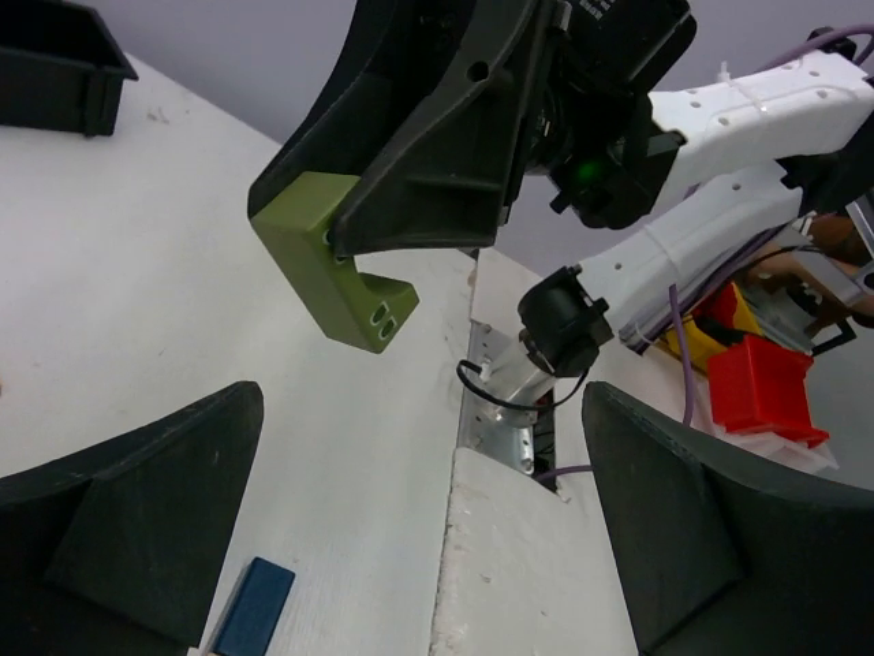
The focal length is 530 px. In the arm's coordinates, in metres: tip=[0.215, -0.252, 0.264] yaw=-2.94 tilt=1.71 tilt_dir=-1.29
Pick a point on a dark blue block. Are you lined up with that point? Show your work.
Dark blue block: pixel (256, 607)
Where the gripper would land, going straight down: below the image
Error right in the image ≈ 0.013 m
Error up in the image ≈ 0.046 m
Image right, in the arm's axes = (cos(yaw), sin(yaw)) = (cos(-2.94), sin(-2.94)) = (-0.980, -0.200)
Image up, in the arm's axes = (-sin(yaw), cos(yaw)) = (0.200, -0.980)
Move = error right × image right + error up × image up = 0.013 × (-0.980, -0.200) + 0.046 × (0.200, -0.980) = (-0.004, -0.048) m
Goal = tip + move = (0.215, -0.252) + (-0.004, -0.048) = (0.211, -0.300) m
Distance to move = √((-0.004)² + (-0.048)²) = 0.048 m
Lined up (within 0.02 m)? 0.048 ≥ 0.02, so no
